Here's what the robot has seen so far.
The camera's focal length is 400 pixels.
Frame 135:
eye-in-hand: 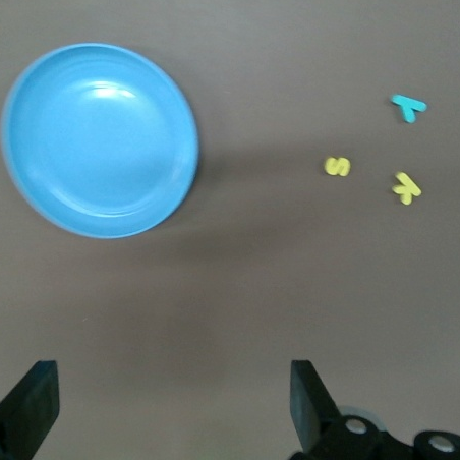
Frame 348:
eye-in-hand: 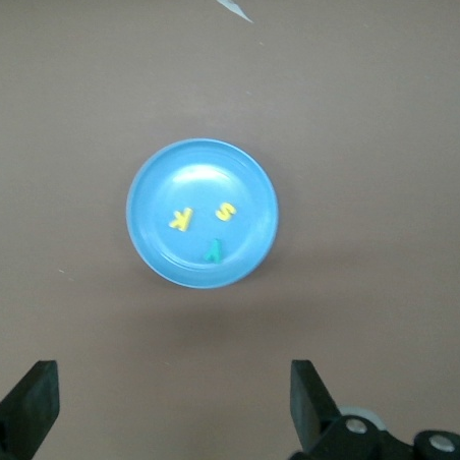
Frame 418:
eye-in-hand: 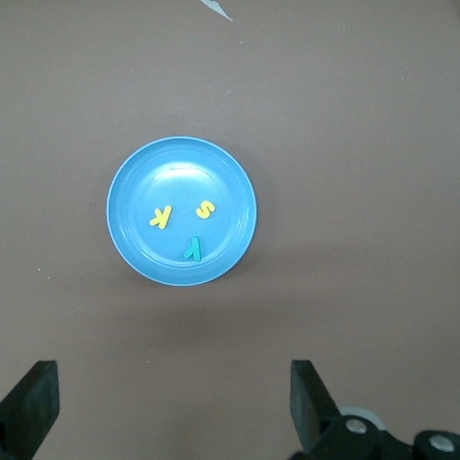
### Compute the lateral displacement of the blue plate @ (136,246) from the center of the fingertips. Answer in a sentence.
The off-center distance of the blue plate @ (136,246) from the gripper centerline is 7.7 cm left.

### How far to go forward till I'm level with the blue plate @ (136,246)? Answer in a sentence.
Measured along the approach axis, the fingertips are short of the blue plate @ (136,246) by 37.1 cm.

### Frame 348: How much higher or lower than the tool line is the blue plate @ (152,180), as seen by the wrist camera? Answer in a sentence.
Measured in the wrist cam image, the blue plate @ (152,180)'s vertical distance from the end effector's aim line is 8.3 cm up.

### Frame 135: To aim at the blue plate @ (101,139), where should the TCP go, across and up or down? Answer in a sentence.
For the TCP to aim directly at the blue plate @ (101,139), the required in-plane correction is 9.5 cm left and 12.4 cm up.

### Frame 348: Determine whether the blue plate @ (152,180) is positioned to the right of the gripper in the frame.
nope

